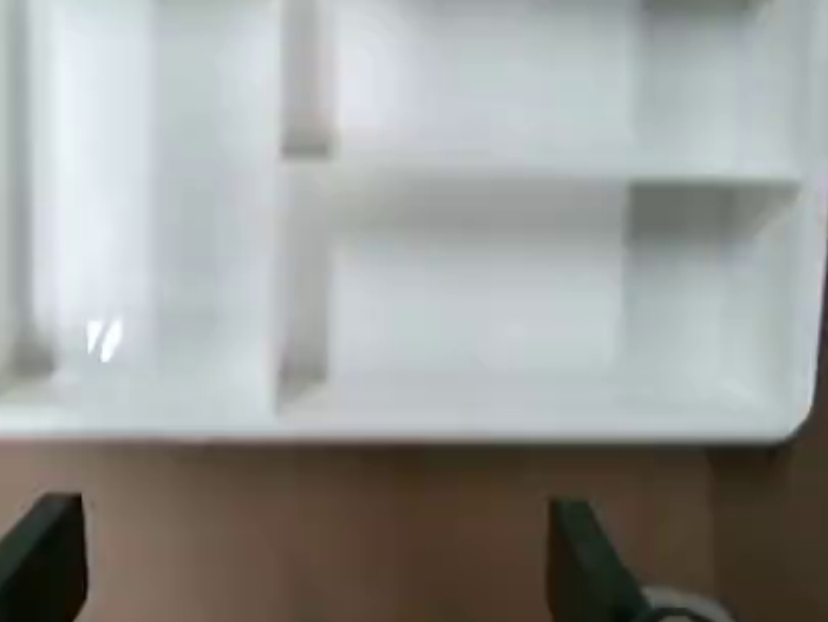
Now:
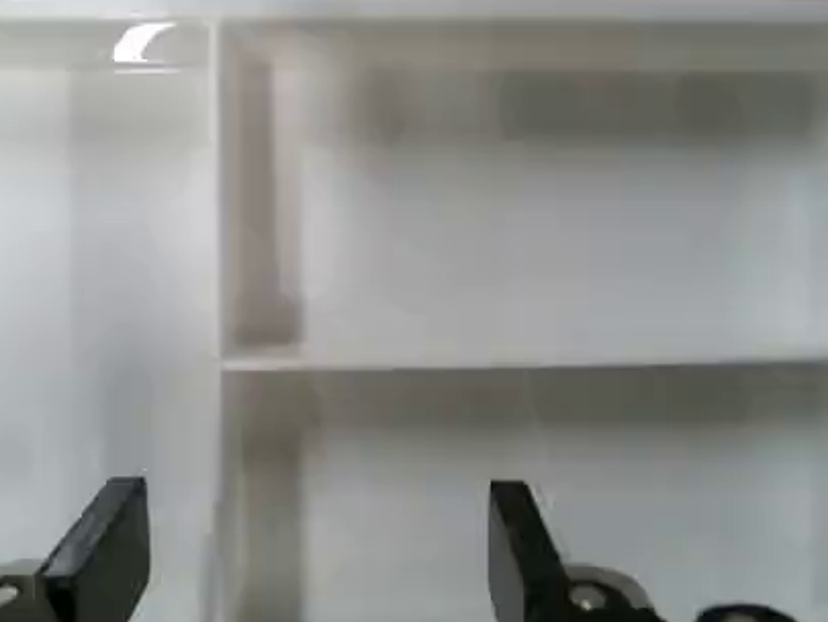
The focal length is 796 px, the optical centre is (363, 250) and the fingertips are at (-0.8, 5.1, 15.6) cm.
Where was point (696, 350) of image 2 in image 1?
[636, 171]
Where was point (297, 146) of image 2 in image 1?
out of view
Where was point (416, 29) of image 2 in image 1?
out of view
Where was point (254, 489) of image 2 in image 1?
[297, 267]
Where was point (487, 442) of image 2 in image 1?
[475, 244]
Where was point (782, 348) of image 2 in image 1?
[703, 171]
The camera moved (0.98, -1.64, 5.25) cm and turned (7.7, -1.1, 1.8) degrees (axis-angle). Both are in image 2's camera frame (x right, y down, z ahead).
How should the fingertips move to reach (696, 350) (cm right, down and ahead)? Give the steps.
Same point in image 1: (636, 171)
Lens distortion: small
Without the rotation = (636, 171) rotated by (-7.7, 1.1, -1.8) degrees = (651, 269)
Parallax in y = 269 - 350 = -81 px
Pixels from centre = 269 - 250 = 19 px
Depth = (focal length · move down - pixels from centre · move ahead) / parallax = (796 · (-1.64) - 19 · 5.25) / (-81) = (-1305.44 - 99.75) / (-81) = -1405.19 / (-81) = 17.3 cm
Right of the camera = (x - centre x) · depth / focal length = (696 - 363) · 17.3 / 796 = 7.2 cm
Down from the camera = (y - centre y) · depth / focal length = (350 - 250) · 17.3 / 796 = 2.2 cm
Offset = (right, down, depth) - fingertips = (7.2, 2.2, 17.3) - (-0.8, 5.1, 15.6) = (8.0, -2.9, 1.7) cm
Between the fingers? no
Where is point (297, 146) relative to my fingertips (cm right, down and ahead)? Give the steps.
Same point in image 1: out of view, so can't triangulate
Estimated depth ≈ 18.5 cm
Right of the camera = (x - centre x) · depth / focal length = (297 - 363) · 18.5 / 796 = -1.5 cm
Down from the camera = (y - centre y) · depth / focal length = (146 - 250) · 18.5 / 796 = -2.4 cm
Offset = (right, down, depth) - fingertips = (-1.5, -2.4, 18.5) - (-0.8, 5.1, 15.6) = (-0.7, -7.5, 2.9) cm
Between the fingers? no
